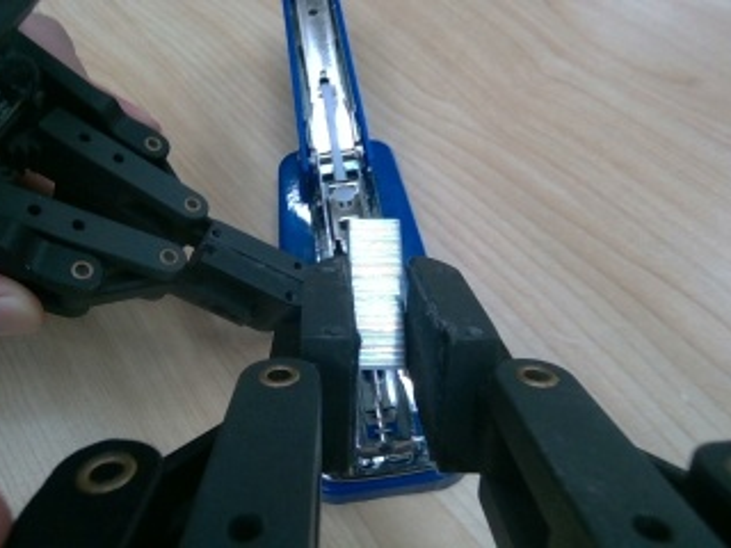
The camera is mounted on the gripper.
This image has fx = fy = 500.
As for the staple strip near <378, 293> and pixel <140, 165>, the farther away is pixel <140, 165>.
